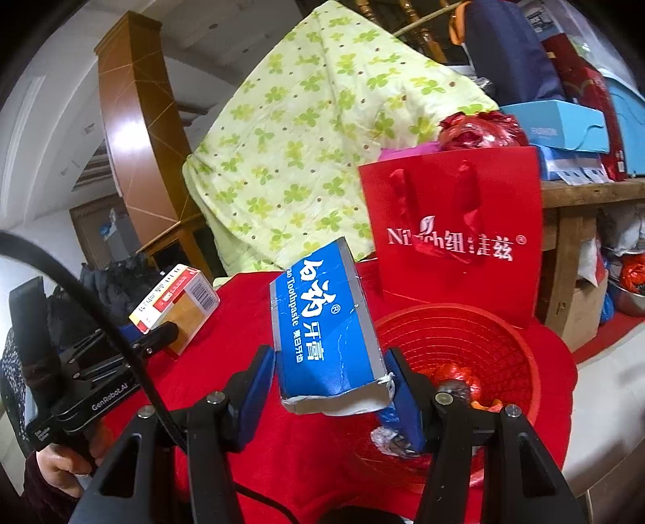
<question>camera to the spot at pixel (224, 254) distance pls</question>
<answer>132.9 cm.</answer>
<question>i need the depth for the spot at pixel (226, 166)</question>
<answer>113.6 cm.</answer>
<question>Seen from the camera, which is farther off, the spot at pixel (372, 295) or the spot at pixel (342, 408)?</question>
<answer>The spot at pixel (372, 295).</answer>
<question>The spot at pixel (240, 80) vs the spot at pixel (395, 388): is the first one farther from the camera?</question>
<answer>Yes.</answer>
